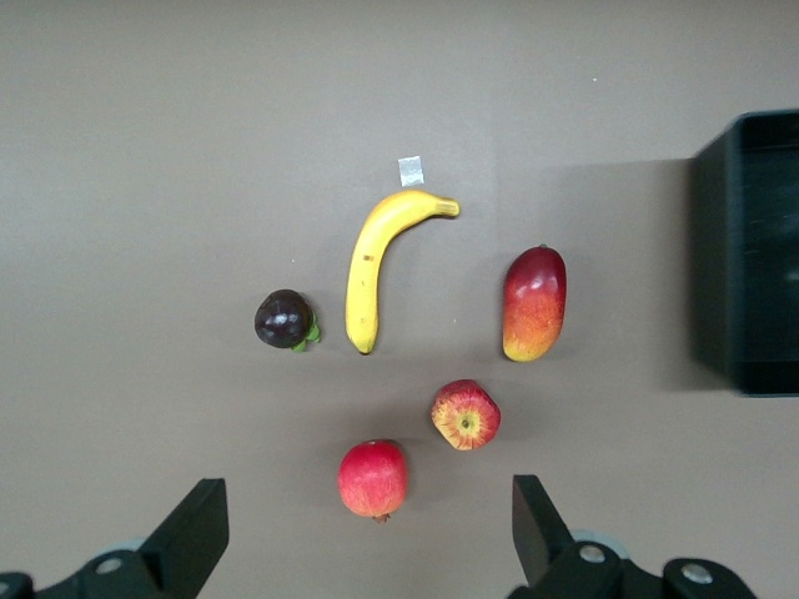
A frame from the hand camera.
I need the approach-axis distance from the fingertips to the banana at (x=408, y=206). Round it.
Moving straight along its axis, the tool tip reaches the level of the banana at (x=408, y=206) after 0.34 metres.
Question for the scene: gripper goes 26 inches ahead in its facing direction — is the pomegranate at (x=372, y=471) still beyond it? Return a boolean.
False
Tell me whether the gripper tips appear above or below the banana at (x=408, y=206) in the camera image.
The gripper tips appear below the banana at (x=408, y=206) in the camera image.
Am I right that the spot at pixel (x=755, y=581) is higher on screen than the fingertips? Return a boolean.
False.
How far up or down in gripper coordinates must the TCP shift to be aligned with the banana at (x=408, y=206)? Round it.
For the arm to point straight at the banana at (x=408, y=206), its up/down shift in the end effector's frame is 0.13 metres up.
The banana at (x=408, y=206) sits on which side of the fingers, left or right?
With respect to the fingers, the banana at (x=408, y=206) is located on the right.
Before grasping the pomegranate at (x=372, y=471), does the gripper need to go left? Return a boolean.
True
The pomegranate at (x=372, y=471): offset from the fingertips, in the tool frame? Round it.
Using the gripper's own axes, the move from the fingertips to the pomegranate at (x=372, y=471) is 0.02 metres to the left, 0.14 metres down and 0.32 metres forward.
